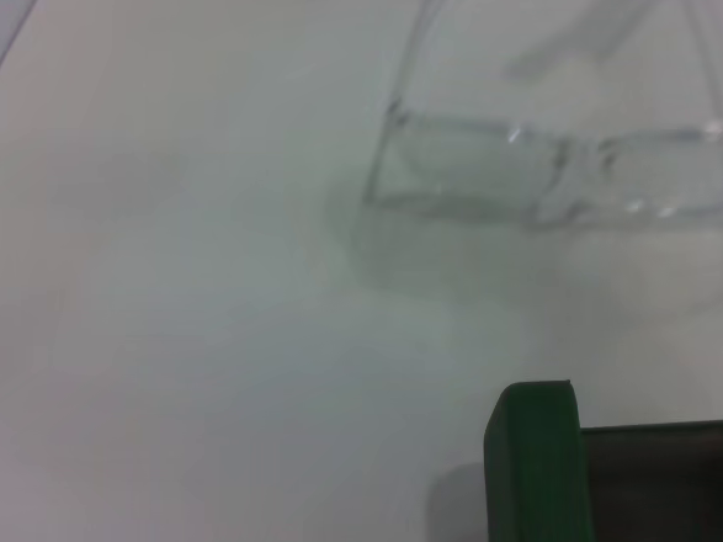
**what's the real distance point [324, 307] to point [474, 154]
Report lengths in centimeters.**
10.2 cm

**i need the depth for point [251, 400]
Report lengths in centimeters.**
33.3 cm

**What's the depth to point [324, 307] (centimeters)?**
34.7 cm

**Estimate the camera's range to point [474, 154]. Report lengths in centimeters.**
35.9 cm

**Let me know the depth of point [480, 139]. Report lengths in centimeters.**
36.2 cm

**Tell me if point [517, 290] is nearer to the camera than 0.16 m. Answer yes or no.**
no

